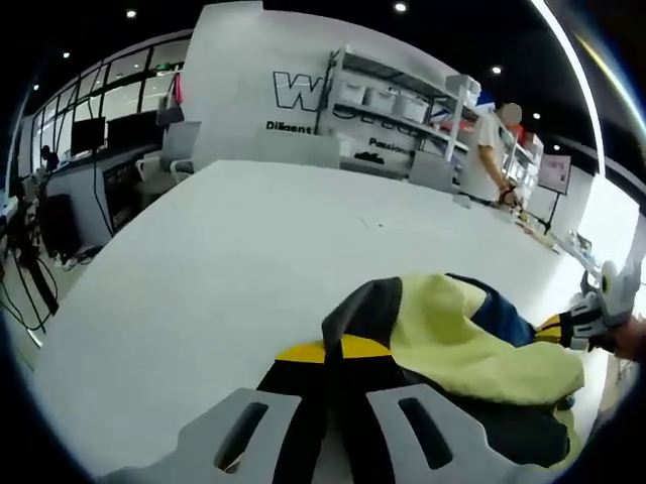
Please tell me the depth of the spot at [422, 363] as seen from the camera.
12.5 centimeters.
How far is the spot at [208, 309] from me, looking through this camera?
17.5 centimeters.
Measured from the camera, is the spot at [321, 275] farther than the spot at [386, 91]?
No.
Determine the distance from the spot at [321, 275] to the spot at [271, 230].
12.7 centimeters.
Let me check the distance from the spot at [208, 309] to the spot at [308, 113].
254.2 centimeters.
